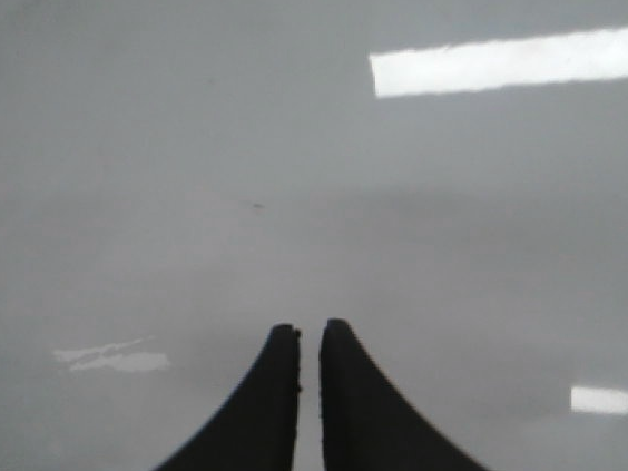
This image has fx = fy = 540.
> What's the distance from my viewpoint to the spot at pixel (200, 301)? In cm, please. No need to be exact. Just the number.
27
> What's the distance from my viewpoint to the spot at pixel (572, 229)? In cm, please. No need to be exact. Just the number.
23
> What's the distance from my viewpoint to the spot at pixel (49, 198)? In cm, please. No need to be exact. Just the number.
30
